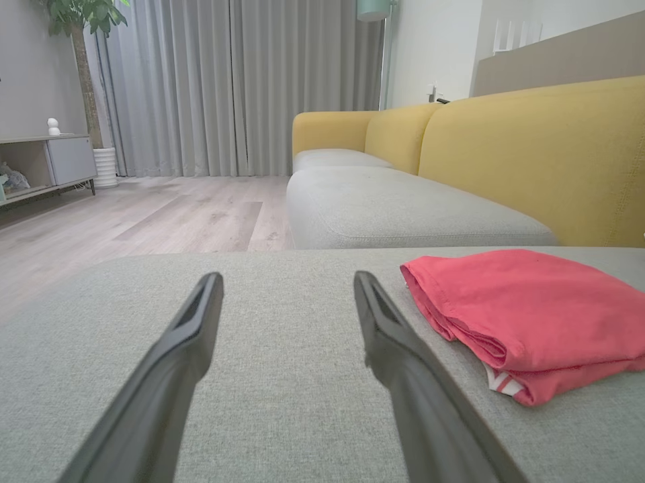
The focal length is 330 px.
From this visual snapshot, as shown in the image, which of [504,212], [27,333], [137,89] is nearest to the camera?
[27,333]

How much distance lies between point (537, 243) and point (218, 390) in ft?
2.577

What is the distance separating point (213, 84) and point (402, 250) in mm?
3560

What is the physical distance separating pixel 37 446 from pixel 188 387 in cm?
20.3

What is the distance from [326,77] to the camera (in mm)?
3501

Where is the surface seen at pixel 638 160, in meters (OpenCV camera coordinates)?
(0.619, -0.159, 0.688)

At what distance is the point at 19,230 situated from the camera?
5.532ft

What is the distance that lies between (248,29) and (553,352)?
12.676ft

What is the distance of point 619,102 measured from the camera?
729 mm

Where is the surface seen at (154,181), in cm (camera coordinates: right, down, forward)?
(-178.7, -64.6, 333.6)

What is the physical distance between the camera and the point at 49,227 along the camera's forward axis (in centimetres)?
173.1

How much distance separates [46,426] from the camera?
0.187 metres

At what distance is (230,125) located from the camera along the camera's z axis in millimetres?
3540

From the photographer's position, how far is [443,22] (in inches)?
85.28

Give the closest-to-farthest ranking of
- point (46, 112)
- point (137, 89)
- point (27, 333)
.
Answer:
point (27, 333)
point (46, 112)
point (137, 89)

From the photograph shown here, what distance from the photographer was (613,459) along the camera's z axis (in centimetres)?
19.8

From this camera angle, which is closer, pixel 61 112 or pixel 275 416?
pixel 275 416

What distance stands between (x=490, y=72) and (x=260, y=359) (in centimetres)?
188.3

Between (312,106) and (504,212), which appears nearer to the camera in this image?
(504,212)

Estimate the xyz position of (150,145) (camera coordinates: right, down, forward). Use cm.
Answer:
(-191.7, -108.2, 349.8)

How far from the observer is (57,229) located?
1.713 m

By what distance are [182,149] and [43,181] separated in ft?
5.366
